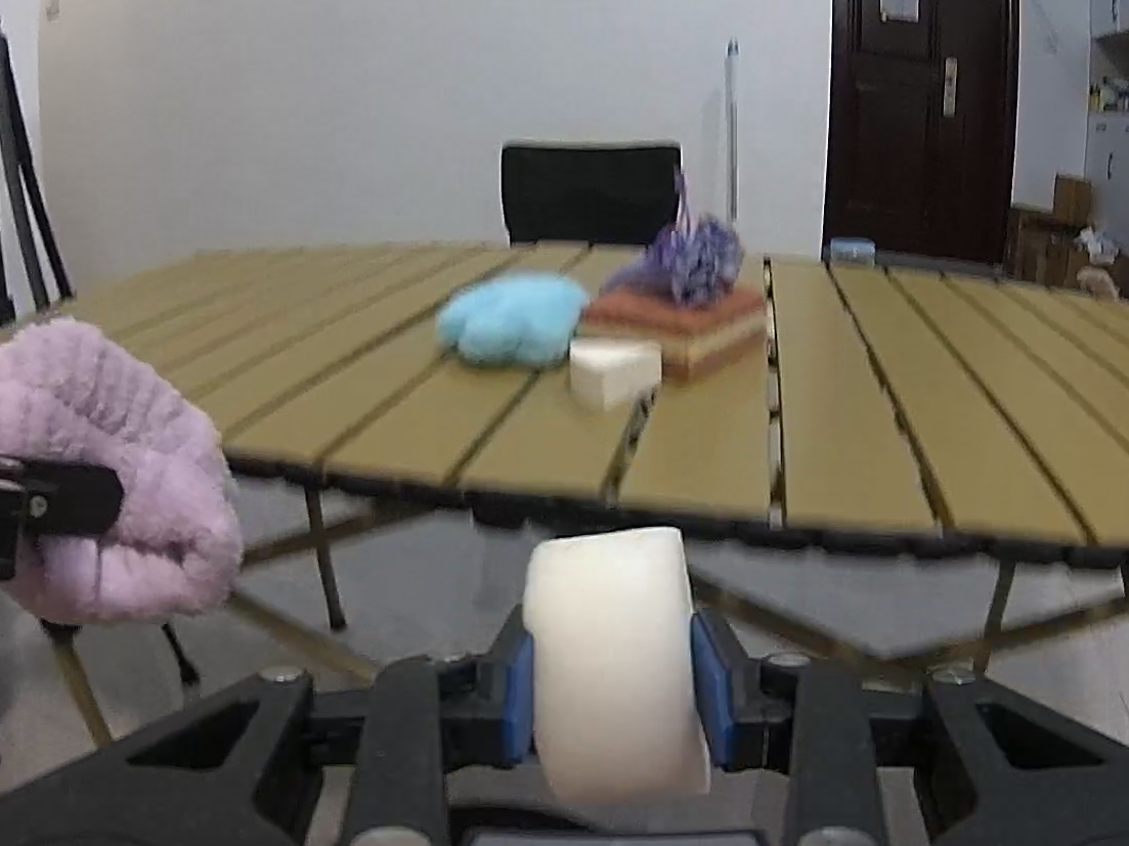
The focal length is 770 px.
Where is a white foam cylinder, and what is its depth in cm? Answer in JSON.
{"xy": [606, 600], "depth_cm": 12.8}
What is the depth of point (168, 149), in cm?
203.8
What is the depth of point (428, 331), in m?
0.48
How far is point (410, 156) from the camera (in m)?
1.94
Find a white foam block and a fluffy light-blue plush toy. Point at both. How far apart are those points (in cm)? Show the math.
White foam block: at (612, 374), depth: about 34.6 cm
Fluffy light-blue plush toy: at (515, 319), depth: about 39.6 cm
Offset across the image: about 6.2 cm
Depth offset = 39.6 - 34.6 = 5.0 cm
Total distance = sqrt(offset across the image^2 + depth offset^2) = sqrt(6.2^2 + 5.0^2) = 8.0 cm
